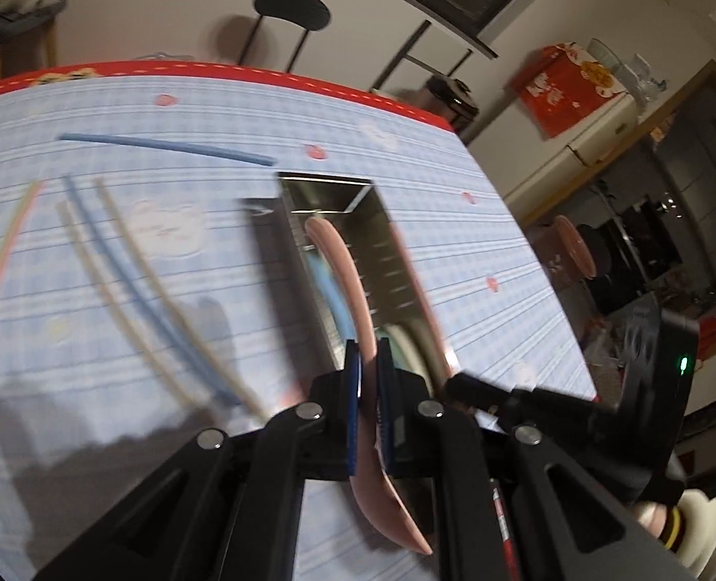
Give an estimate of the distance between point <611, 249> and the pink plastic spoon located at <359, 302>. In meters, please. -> 3.683 meters.
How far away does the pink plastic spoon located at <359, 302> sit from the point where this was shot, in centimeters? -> 12.0 centimeters.
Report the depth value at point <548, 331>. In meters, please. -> 0.423 meters.
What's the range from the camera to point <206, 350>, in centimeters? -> 18.1 centimeters.
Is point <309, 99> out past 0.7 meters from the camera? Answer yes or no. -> No.
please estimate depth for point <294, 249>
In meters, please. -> 0.217 meters.
